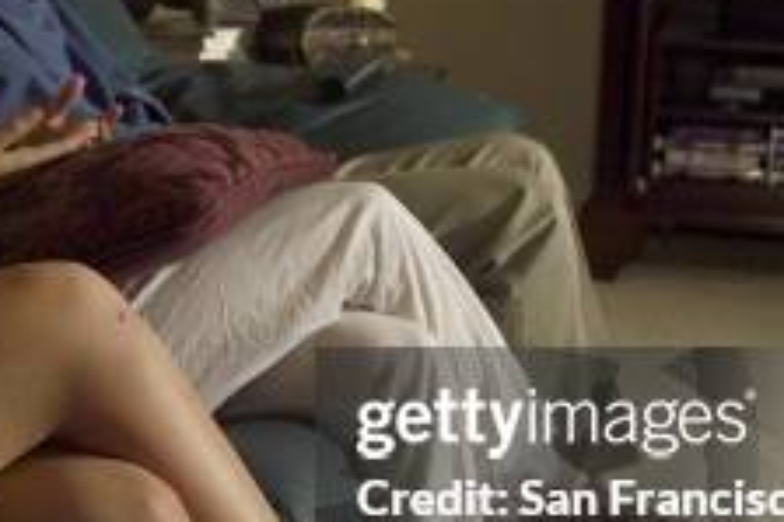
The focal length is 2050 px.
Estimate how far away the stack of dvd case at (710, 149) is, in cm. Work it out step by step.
Edges: (652, 148), (768, 156)
Physical span ≈ 23.8 cm
Apparent span = √((768 − 652)² + (156 − 148)²) = 116 px
Depth = focal length × physical span / apparent span = 2050 × 23.8 / 116 = 420.6 cm
